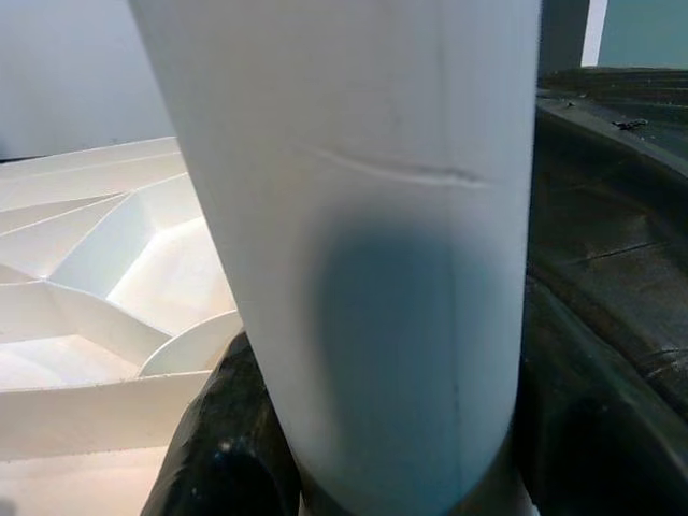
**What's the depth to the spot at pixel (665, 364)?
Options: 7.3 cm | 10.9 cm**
7.3 cm

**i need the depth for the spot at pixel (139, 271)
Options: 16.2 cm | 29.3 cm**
16.2 cm

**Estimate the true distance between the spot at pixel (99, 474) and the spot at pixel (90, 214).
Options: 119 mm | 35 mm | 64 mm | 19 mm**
119 mm

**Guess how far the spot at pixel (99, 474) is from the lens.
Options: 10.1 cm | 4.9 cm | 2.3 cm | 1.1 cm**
10.1 cm

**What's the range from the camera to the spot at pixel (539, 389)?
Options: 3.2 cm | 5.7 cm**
5.7 cm

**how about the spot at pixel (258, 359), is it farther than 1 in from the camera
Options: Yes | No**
Yes

